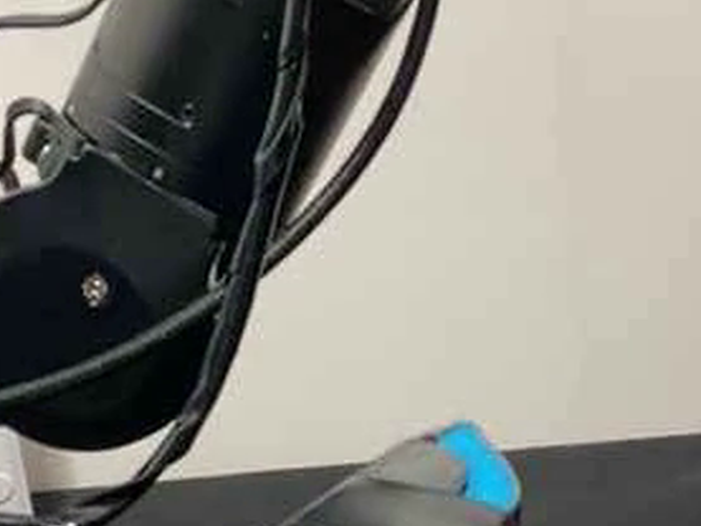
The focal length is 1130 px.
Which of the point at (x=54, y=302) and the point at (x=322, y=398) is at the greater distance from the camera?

the point at (x=322, y=398)

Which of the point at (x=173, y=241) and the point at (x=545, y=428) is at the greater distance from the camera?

the point at (x=545, y=428)

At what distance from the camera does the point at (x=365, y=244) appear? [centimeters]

68.8 centimetres

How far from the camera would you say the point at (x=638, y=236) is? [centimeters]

68.7 centimetres

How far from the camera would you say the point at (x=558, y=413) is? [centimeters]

70.7 centimetres

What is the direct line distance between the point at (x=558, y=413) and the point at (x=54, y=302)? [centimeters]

53.0 centimetres

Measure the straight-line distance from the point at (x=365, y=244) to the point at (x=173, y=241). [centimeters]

47.2 centimetres

